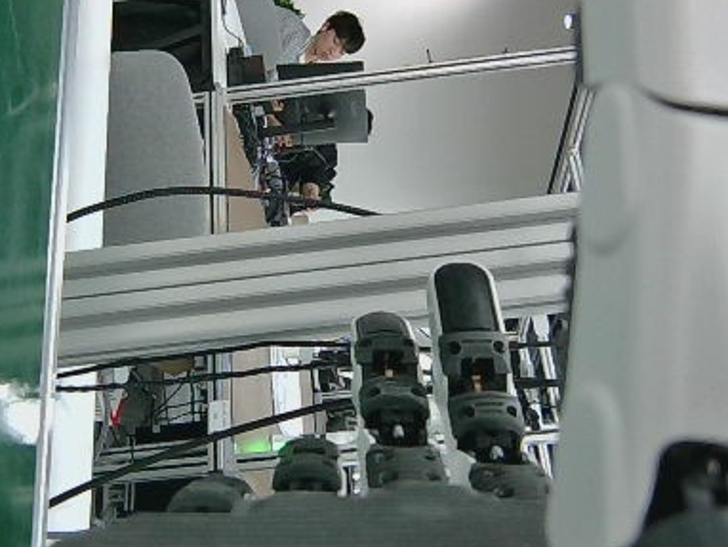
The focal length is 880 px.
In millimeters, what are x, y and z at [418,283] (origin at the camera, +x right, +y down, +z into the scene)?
(30, 5, 492)

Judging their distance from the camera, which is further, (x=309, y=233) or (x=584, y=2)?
(x=309, y=233)

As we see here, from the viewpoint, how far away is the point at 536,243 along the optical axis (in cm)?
49.6

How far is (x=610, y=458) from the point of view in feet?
0.223

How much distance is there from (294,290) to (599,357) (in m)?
0.429

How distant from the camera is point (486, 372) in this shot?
228 millimetres

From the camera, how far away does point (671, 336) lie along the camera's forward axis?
0.216ft

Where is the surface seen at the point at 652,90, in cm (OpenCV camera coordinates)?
(2.2, -1.4, 7.0)

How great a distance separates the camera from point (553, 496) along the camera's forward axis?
0.245ft

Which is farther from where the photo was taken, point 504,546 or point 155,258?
point 155,258

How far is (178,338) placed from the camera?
494 millimetres

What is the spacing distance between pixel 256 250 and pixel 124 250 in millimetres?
78

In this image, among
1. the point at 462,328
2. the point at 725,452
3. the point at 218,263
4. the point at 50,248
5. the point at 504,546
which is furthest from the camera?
the point at 218,263

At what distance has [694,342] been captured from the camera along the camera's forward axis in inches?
2.57

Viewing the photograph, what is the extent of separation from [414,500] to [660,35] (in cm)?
5.6

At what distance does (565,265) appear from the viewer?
492mm

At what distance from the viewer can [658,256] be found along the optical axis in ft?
0.220

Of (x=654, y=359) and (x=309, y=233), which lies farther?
(x=309, y=233)

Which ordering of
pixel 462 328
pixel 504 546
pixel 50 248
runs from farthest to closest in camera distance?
pixel 50 248
pixel 462 328
pixel 504 546

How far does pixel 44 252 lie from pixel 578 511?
1.003ft

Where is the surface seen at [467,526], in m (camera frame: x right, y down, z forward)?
(0.011, 0.026, 0.092)

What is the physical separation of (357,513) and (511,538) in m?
0.017

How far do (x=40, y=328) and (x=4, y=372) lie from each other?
0.131 ft
